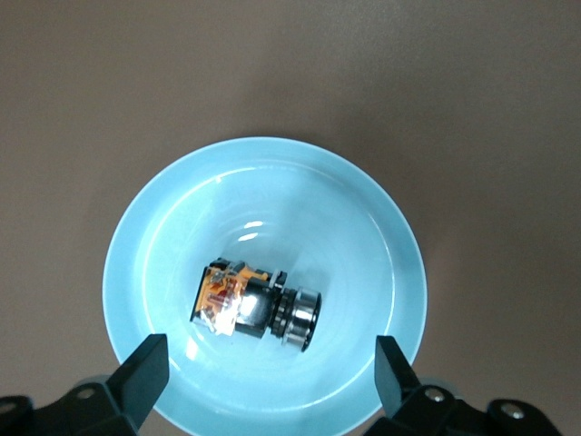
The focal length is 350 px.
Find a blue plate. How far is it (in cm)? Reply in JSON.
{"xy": [273, 203], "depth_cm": 20.6}
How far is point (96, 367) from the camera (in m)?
0.226
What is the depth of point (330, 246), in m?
0.210
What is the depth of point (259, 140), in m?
0.193
